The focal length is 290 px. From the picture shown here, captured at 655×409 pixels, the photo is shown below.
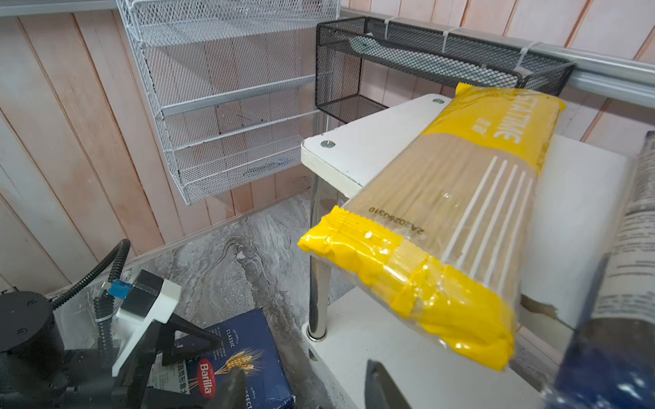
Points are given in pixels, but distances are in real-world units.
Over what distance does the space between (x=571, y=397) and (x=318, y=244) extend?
10.1 centimetres

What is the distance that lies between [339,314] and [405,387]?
0.126m

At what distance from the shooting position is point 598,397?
98 mm

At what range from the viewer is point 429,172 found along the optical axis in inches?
6.71

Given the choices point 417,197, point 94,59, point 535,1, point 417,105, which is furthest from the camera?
point 94,59

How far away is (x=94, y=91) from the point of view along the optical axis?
44.8cm

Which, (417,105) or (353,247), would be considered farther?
(417,105)

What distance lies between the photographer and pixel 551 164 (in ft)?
0.750

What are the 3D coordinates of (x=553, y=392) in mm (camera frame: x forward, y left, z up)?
(104, -78, -61)

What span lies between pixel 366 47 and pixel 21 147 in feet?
1.810

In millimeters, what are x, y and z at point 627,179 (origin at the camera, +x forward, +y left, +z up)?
(216, -203, 15)

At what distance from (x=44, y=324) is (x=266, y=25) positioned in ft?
1.488

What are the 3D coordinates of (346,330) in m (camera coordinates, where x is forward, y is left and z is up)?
(0.422, -0.026, -0.173)

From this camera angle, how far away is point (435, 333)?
0.370 feet

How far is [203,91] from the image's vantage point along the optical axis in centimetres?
54.8

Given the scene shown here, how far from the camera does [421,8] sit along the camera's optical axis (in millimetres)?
500

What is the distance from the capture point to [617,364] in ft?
0.334

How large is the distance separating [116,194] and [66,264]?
0.572ft

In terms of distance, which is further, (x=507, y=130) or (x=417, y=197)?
(x=507, y=130)

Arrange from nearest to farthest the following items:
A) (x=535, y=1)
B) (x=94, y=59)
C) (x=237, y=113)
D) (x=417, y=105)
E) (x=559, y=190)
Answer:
(x=559, y=190) → (x=417, y=105) → (x=535, y=1) → (x=94, y=59) → (x=237, y=113)

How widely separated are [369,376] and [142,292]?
25.9 cm

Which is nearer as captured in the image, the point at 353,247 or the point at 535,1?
the point at 353,247

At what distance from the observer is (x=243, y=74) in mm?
582
